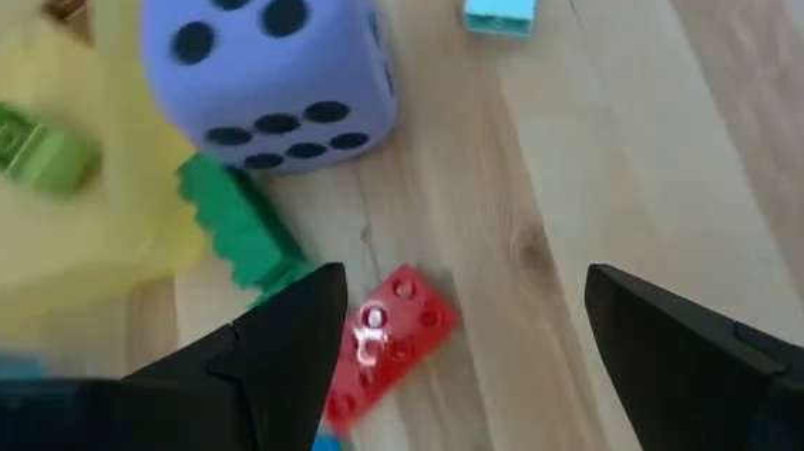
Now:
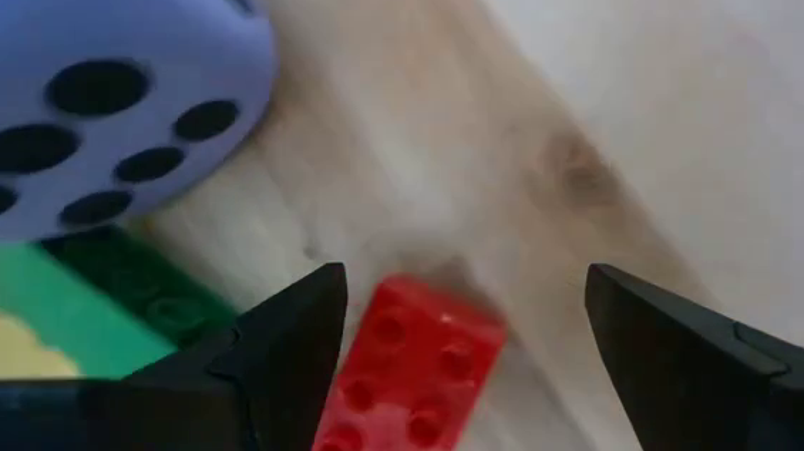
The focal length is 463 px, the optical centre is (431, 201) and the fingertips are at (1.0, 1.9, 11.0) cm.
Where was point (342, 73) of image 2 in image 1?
[425, 147]
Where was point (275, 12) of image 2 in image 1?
[401, 96]
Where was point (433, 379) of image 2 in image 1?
[412, 324]
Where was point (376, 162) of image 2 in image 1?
[425, 204]
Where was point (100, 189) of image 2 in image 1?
[276, 152]
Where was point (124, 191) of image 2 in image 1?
[282, 158]
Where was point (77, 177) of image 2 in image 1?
[276, 143]
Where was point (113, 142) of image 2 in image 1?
[305, 134]
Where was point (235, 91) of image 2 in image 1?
[371, 134]
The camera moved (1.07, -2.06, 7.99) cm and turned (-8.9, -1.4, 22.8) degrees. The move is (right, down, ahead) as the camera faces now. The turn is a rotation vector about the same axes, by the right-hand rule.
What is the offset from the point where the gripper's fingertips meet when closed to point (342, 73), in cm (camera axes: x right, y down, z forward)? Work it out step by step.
Match in image 1: (425, 147)
Lens distortion: small
Corrected for the turn = (425, 147) rotated by (8.9, 1.4, -22.8) degrees = (401, 79)
Parallax in x = 401 - 342 = 59 px
Pixels from centre = 401 - 431 = -30 px
Depth = (focal length · move right - pixels from centre · move ahead) / parallax = (463 · 1.07 - (-30) · 7.99) / 59 = (495.41 - (-239.7)) / 59 = 735.11 / 59 = 12.5 cm
Right of the camera = (x - centre x) · depth / focal length = (342 - 431) · 12.5 / 463 = -2.4 cm
Down from the camera = (y - centre y) · depth / focal length = (73 - 201) · 12.5 / 463 = -3.5 cm
Offset = (right, down, depth) - fingertips = (-2.4, -3.5, 12.5) - (1.0, 1.9, 11.0) = (-3.4, -5.4, 1.5) cm
Between the fingers? no
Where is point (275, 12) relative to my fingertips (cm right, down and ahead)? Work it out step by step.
Match in image 1: (401, 96)
Lens distortion: small
Corrected for the turn = (401, 96) rotated by (8.9, 1.4, -22.8) degrees = (356, 38)
Parallax in x = 356 - 275 = 81 px
Pixels from centre = 356 - 431 = -75 px
Depth = (focal length · move right - pixels from centre · move ahead) / parallax = (463 · 1.07 - (-75) · 7.99) / 81 = (495.41 - (-599.25)) / 81 = 1094.66 / 81 = 13.5 cm
Right of the camera = (x - centre x) · depth / focal length = (275 - 431) · 13.5 / 463 = -4.5 cm
Down from the camera = (y - centre y) · depth / focal length = (12 - 201) · 13.5 / 463 = -5.5 cm
Offset = (right, down, depth) - fingertips = (-4.5, -5.5, 13.5) - (1.0, 1.9, 11.0) = (-5.5, -7.4, 2.5) cm
Between the fingers? no
